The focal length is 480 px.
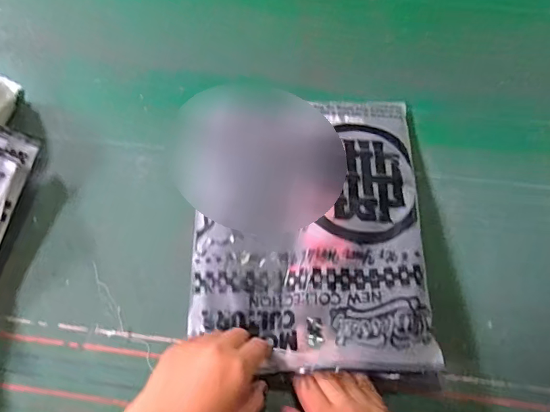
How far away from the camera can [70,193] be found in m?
0.526

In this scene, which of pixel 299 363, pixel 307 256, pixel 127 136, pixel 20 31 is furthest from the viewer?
pixel 20 31

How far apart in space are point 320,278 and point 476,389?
0.186 m

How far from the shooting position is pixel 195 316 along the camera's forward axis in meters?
0.469

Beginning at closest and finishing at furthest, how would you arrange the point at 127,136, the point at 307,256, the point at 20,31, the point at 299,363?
the point at 299,363, the point at 307,256, the point at 127,136, the point at 20,31

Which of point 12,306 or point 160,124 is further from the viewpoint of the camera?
point 160,124

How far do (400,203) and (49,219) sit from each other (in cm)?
38.3

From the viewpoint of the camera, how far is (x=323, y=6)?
0.685m

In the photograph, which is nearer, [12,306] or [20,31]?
[12,306]

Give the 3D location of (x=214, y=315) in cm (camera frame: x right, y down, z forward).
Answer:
(-6.0, 10.8, 46.8)

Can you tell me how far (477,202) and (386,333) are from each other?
20.4 cm

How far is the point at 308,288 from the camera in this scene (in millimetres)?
468

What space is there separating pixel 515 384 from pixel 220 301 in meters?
0.297

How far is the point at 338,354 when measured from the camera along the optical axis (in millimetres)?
435

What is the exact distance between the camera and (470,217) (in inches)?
21.15

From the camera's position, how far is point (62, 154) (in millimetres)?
547

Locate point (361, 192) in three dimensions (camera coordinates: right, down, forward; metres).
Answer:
(0.091, -0.014, 0.513)

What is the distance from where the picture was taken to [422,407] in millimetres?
468

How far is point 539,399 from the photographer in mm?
473

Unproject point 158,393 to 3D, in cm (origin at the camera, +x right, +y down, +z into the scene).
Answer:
(-8.9, 14.3, 35.7)

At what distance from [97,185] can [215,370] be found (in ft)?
0.900

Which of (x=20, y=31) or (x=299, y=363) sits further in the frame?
(x=20, y=31)

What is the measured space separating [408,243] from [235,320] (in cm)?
18.9
